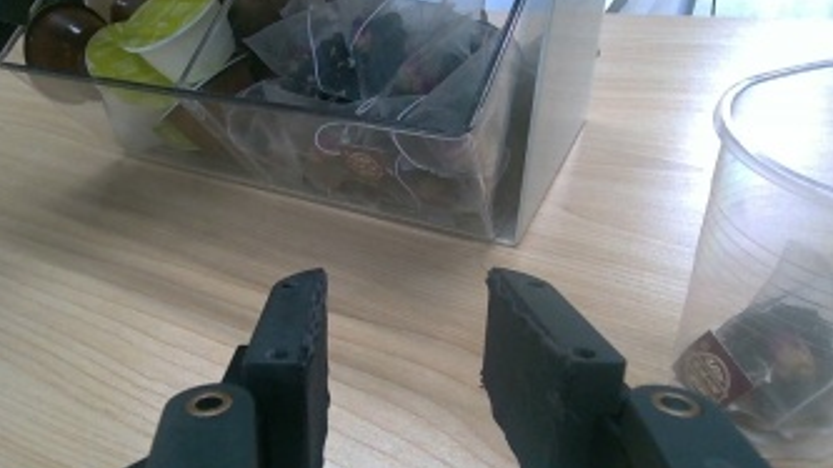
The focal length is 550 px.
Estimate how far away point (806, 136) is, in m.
0.140
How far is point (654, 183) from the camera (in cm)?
26.0
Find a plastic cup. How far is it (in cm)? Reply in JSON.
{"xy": [784, 339], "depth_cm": 13.4}
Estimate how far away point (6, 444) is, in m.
0.198
